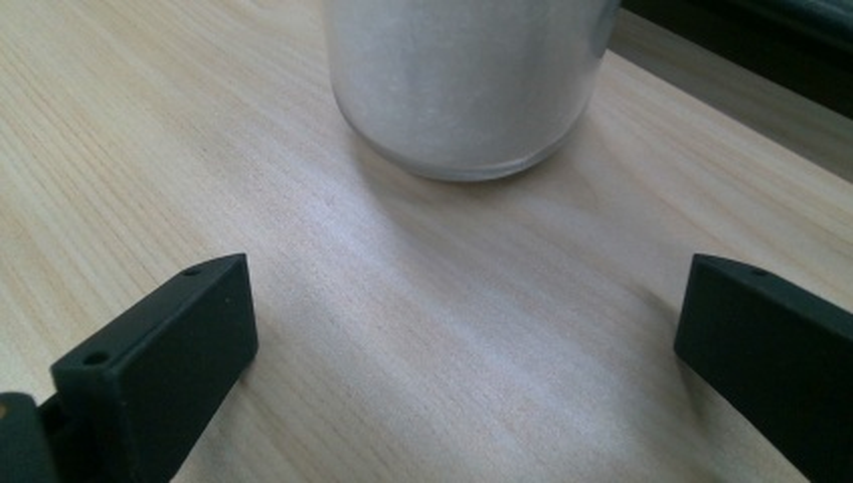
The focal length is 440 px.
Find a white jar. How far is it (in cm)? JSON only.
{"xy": [467, 81], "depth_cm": 11.0}
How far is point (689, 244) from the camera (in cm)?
14.1
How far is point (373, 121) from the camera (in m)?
0.134
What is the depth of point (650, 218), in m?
0.145
